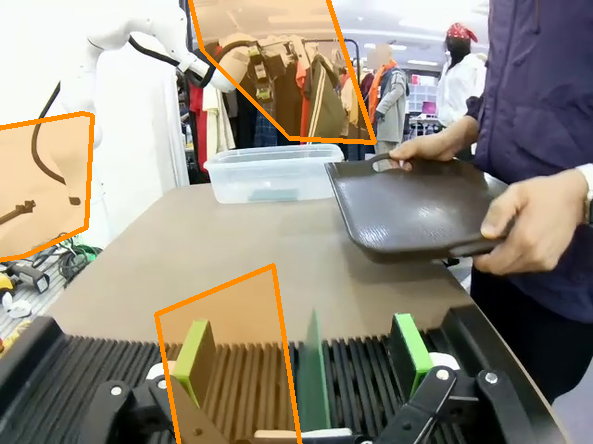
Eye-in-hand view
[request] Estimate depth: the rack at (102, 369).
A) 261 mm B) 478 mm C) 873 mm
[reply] A)
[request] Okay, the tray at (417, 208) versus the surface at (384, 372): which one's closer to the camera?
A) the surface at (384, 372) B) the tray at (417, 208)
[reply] A)
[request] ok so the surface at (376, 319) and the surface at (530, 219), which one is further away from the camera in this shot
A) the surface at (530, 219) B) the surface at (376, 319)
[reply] B)
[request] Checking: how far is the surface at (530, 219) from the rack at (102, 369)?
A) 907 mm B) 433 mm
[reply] B)
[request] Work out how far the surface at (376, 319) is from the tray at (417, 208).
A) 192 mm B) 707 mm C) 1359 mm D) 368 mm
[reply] A)
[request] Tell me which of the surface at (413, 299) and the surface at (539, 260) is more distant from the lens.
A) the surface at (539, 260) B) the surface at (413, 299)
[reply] B)
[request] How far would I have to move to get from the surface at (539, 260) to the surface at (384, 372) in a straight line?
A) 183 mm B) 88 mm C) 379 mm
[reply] A)
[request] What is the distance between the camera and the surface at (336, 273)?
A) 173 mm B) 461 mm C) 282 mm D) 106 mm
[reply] B)
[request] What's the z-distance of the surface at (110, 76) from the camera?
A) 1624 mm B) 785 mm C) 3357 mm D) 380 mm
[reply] A)
